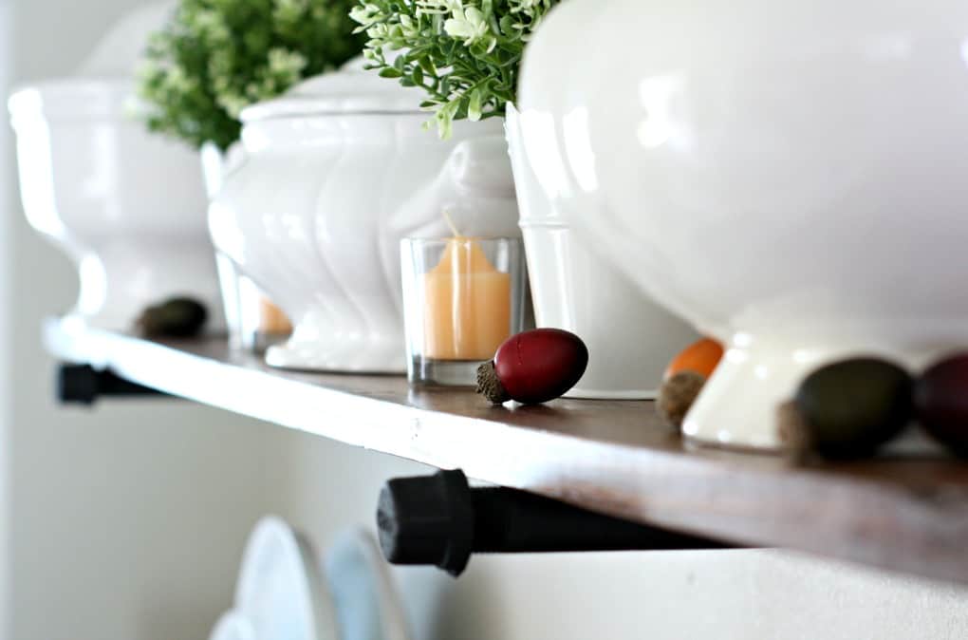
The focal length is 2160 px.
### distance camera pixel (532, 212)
95.3 cm

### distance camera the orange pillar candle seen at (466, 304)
102.8 cm

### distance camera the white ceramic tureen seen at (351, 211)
114.9 cm

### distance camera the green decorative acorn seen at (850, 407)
69.4 cm

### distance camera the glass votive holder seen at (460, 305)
102.8 cm

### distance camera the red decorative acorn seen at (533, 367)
87.4 cm

